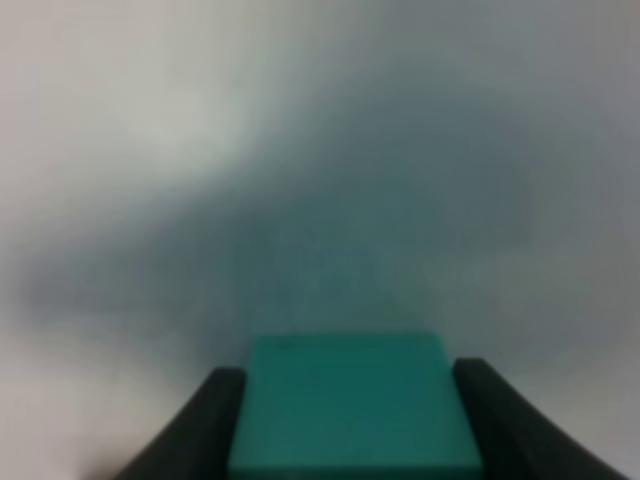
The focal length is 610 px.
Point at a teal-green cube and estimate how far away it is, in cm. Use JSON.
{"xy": [347, 407], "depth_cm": 11.2}
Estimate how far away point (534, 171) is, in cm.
11.5
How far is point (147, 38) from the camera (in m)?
0.107
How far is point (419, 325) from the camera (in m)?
0.126
